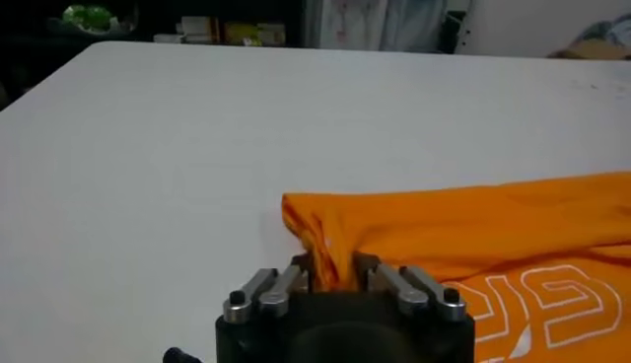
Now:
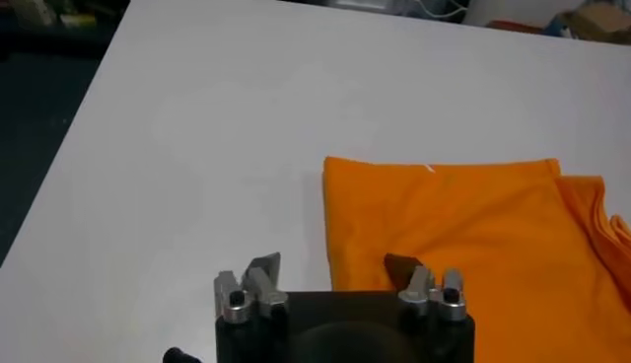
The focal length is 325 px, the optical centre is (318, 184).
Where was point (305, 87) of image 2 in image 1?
[209, 92]
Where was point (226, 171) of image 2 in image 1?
[94, 155]
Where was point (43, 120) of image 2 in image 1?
hidden
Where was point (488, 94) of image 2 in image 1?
[405, 89]
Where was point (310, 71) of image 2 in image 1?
[220, 80]
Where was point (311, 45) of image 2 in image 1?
[232, 62]
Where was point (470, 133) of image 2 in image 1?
[369, 119]
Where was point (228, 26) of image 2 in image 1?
[158, 53]
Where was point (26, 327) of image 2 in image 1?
out of view
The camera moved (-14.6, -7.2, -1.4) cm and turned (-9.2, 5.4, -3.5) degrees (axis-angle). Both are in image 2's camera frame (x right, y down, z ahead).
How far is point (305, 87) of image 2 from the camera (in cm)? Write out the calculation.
In image 1: (209, 92)
Lens distortion: small
Without the rotation = (209, 92) rotated by (9.2, -5.4, 3.5) degrees = (173, 19)
Parallax in x = 173 - 305 = -132 px
Pixels from centre = 173 - 318 = -145 px
Depth = (focal length * move right - pixels from centre * move ahead) / parallax = (325 * (-14.6) - (-145) * (-1.4)) / (-132) = (-4745 - 203) / (-132) = -4948 / (-132) = 37.5 cm
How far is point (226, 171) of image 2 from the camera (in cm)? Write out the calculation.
In image 1: (94, 155)
Lens distortion: small
Without the rotation = (94, 155) rotated by (9.2, -5.4, 3.5) degrees = (41, 80)
Parallax in x = 41 - 226 = -185 px
Pixels from centre = 41 - 318 = -277 px
Depth = (focal length * move right - pixels from centre * move ahead) / parallax = (325 * (-14.6) - (-277) * (-1.4)) / (-185) = (-4745 - 387.8) / (-185) = -5132.8 / (-185) = 27.7 cm
